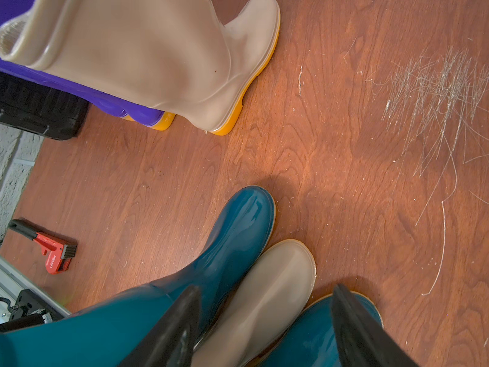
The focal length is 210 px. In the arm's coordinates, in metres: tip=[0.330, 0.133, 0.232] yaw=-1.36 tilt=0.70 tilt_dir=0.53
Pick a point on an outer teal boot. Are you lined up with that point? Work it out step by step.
Outer teal boot: pixel (306, 347)
Where the gripper would land, going straight down: (304, 249)
Offset right in the picture ≈ 0.000 m
Offset up in the picture ≈ -0.098 m
Picture right, in the arm's axes = (cos(yaw), sin(yaw)) = (cos(-1.36), sin(-1.36)) = (0.209, -0.978)
Picture up, in the arm's axes = (-sin(yaw), cos(yaw)) = (0.978, 0.209)
Move = offset right × picture right + offset up × picture up = 0.000 × (0.209, -0.978) + (-0.098) × (0.978, 0.209) = (-0.096, -0.020) m
Goal = tip + move = (0.330, 0.133) + (-0.096, -0.020) = (0.234, 0.113) m
Distance to move = √((-0.096)² + (-0.020)²) = 0.098 m
Lined up (within 0.02 m)? 0.098 ≥ 0.02, so no
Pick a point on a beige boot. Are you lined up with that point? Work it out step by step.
Beige boot: pixel (155, 52)
Where the gripper would land, going straight down: (304, 249)
Offset right in the picture ≈ -0.125 m
Offset up in the picture ≈ 0.183 m
Picture right, in the arm's axes = (cos(yaw), sin(yaw)) = (cos(-1.36), sin(-1.36)) = (0.209, -0.978)
Picture up, in the arm's axes = (-sin(yaw), cos(yaw)) = (0.978, 0.209)
Move = offset right × picture right + offset up × picture up = -0.125 × (0.209, -0.978) + 0.183 × (0.978, 0.209) = (0.153, 0.160) m
Goal = tip + move = (0.330, 0.133) + (0.153, 0.160) = (0.483, 0.293) m
Distance to move = √(0.153² + 0.160²) = 0.221 m
Lined up (within 0.02 m)? 0.221 ≥ 0.02, so no
